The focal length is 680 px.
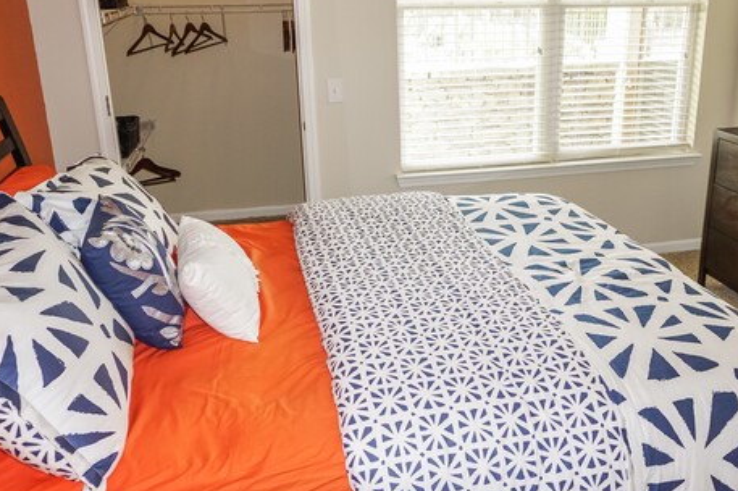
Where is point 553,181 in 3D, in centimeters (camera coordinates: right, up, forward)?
(106, 37, 387)

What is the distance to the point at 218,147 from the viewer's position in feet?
16.2

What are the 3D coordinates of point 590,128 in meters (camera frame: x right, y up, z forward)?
(1.27, 0.67, 3.83)

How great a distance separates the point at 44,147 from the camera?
3287 mm

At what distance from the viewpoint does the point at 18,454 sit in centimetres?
137

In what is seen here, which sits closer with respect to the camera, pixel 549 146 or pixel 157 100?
pixel 549 146

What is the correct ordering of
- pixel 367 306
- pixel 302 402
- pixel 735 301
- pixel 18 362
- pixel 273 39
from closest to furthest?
pixel 18 362 < pixel 302 402 < pixel 367 306 < pixel 735 301 < pixel 273 39

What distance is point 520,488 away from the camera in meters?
1.42

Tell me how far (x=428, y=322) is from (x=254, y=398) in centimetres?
47

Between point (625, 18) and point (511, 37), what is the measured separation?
0.68 metres

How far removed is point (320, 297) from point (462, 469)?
73 centimetres

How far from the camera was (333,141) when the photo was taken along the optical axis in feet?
11.7

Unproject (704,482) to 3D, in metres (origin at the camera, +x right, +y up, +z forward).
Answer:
(0.73, -0.51, 1.47)

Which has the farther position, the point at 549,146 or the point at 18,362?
the point at 549,146

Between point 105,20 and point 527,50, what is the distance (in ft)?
7.26

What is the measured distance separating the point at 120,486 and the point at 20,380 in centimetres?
28

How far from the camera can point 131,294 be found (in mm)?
1740

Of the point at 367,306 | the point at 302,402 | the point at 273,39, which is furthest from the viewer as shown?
the point at 273,39

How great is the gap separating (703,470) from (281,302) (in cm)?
120

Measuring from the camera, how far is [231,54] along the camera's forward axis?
186 inches

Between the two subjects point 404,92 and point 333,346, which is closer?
point 333,346

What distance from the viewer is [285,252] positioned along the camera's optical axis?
247 centimetres

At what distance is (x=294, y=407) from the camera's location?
157 cm
